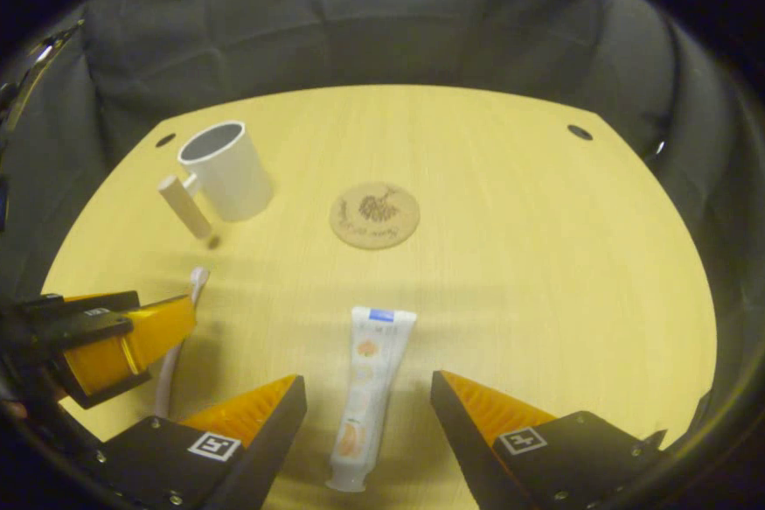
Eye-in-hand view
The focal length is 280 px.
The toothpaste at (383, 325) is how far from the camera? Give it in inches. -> 8.3 in
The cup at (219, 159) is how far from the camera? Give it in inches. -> 8.7 in
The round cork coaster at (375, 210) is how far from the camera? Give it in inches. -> 11.8 in
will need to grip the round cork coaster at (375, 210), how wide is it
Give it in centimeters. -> 9.5 cm
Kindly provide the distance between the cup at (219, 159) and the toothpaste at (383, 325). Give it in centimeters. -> 22.0 cm
